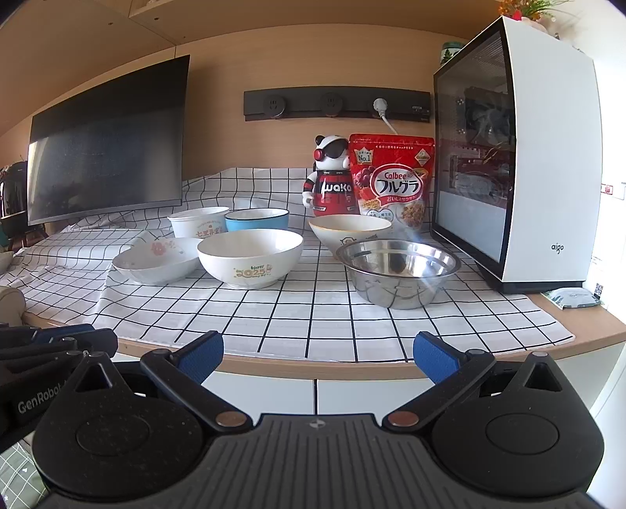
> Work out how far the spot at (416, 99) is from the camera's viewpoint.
~657 millimetres
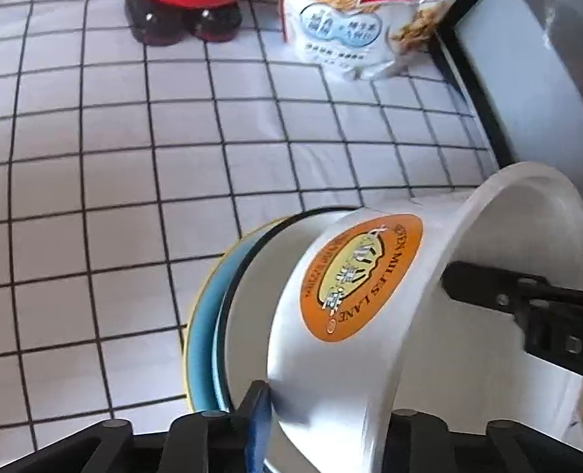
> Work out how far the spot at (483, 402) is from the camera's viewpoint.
~162 millimetres
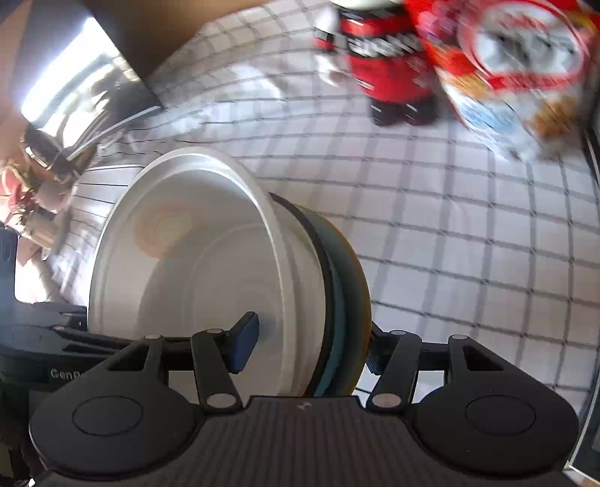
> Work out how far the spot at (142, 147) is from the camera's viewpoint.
~558 millimetres
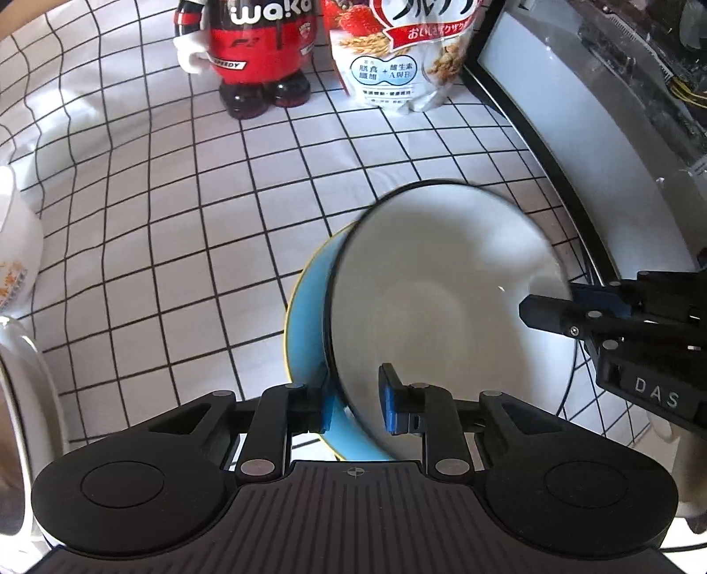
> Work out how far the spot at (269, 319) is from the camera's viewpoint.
~228 millimetres
